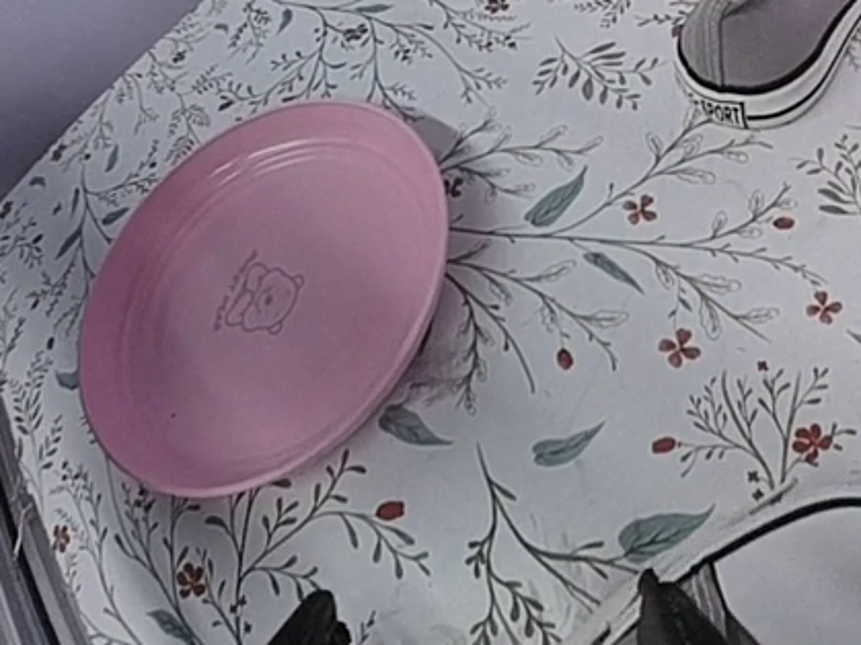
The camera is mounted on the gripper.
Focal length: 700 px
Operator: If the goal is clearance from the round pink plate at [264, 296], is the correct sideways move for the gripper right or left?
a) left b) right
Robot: b
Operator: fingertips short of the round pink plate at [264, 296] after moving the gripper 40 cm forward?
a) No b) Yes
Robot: a
